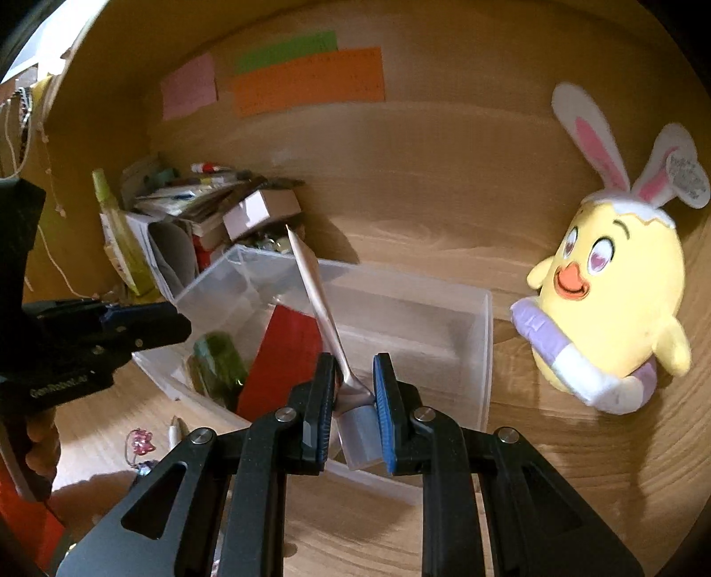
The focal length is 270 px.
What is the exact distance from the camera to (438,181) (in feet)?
0.866

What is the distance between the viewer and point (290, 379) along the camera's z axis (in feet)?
0.666

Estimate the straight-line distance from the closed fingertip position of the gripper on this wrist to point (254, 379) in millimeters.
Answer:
103

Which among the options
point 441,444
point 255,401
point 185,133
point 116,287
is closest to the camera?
point 441,444

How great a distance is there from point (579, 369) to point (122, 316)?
296 millimetres

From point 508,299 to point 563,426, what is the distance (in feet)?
0.566

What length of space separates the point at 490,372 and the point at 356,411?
0.290ft

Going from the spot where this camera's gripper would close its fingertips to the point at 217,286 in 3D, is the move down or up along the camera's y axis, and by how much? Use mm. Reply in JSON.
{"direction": "up", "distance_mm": 45}

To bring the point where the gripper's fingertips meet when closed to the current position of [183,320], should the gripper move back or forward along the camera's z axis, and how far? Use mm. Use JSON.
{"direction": "forward", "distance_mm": 20}

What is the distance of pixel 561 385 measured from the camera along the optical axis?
164mm

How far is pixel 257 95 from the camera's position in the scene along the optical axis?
0.874 ft

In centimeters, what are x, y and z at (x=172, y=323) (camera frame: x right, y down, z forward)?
(-10.8, 1.8, 14.1)

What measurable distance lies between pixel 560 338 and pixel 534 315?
0.033 m

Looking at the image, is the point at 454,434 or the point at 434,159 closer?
the point at 454,434

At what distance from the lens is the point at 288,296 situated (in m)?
0.292

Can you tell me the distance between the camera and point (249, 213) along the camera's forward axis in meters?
0.295

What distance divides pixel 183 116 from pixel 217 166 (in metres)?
0.128

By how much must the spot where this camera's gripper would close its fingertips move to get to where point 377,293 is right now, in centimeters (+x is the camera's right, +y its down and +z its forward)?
(2.3, -3.8, 11.2)

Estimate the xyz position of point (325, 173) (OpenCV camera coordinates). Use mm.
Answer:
(-31, -147, 309)

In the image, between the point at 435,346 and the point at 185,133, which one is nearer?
the point at 435,346

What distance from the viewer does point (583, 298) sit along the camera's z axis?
0.145 meters

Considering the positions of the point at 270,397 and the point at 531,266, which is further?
the point at 531,266

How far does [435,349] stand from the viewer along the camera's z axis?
253 mm

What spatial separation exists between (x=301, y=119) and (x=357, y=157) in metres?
0.086

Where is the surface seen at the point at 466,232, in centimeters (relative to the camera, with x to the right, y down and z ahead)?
(13.1, -7.1, 28.5)

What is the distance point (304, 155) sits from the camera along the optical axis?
30.3 centimetres

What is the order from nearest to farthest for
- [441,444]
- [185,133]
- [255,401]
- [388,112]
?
[441,444]
[255,401]
[388,112]
[185,133]
